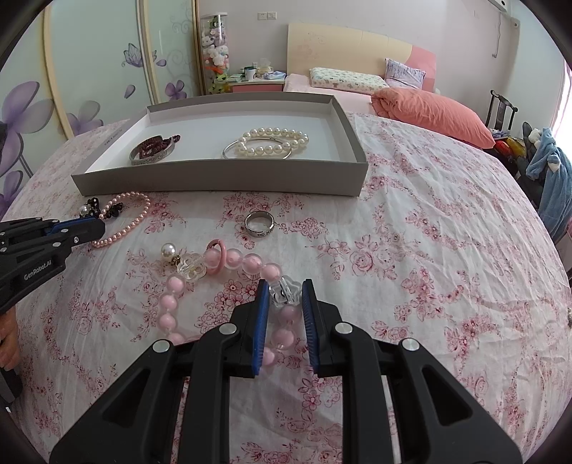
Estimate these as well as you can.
<question>In terms of depth, which comes first from the camera: the spot at 368,202 or the spot at 422,107?</question>
<answer>the spot at 368,202</answer>
<question>Would you say the spot at 129,189 sits under 3 in away from the camera?</question>
<answer>no</answer>
<question>I want to know how far the spot at 196,256 is from the spot at 368,202.</question>
<answer>around 5.6 in</answer>
<question>Which of the spot at 420,102 and the spot at 344,277 is at the greater distance from the camera?</question>
<answer>the spot at 420,102</answer>
